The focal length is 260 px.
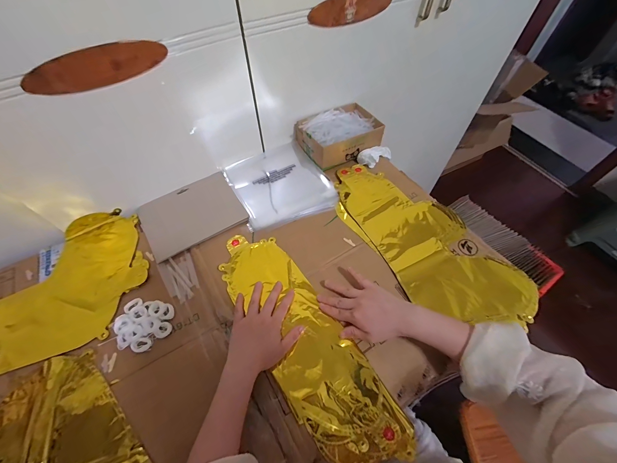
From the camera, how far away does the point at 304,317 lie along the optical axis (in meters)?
0.460

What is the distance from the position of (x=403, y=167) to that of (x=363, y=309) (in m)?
1.273

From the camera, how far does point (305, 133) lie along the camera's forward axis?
633 millimetres

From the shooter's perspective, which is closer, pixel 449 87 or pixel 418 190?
pixel 418 190

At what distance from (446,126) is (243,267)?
121.2 centimetres

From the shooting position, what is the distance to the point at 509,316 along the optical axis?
457 mm

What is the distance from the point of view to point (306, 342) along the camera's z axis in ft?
1.435

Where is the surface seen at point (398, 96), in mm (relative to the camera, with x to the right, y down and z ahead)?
(444, -664, 1304)

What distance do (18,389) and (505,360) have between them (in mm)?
693

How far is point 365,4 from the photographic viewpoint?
53.3 cm

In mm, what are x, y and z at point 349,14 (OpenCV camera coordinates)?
(83, -437, 533)

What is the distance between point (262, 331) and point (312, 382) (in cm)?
10.9

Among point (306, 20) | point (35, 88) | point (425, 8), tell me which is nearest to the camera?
point (35, 88)

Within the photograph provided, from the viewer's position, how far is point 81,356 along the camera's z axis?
0.418 meters

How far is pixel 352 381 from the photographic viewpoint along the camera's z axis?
407 millimetres

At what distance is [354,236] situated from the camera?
1.808 feet

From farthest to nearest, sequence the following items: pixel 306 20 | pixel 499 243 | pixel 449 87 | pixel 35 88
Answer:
pixel 449 87
pixel 499 243
pixel 306 20
pixel 35 88

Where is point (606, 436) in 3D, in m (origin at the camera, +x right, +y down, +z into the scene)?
(0.274, 0.188, 0.243)

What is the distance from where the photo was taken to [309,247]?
0.540 meters

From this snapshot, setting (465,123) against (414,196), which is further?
(465,123)

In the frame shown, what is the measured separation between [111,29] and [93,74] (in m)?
0.227

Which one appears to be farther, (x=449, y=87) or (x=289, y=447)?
(x=449, y=87)

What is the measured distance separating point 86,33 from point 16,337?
1.870 ft
